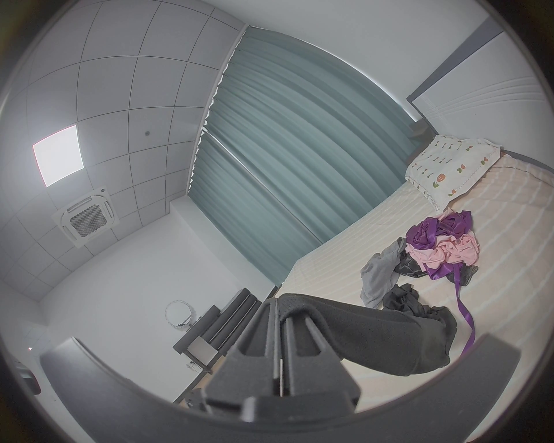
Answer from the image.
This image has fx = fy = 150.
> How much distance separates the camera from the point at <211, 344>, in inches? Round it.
74 inches.
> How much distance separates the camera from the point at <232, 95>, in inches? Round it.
62 inches.
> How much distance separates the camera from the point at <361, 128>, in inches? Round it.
46 inches.
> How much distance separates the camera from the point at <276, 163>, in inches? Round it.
70 inches.
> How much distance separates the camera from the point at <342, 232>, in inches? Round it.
55 inches.
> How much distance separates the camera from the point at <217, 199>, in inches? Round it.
105 inches.
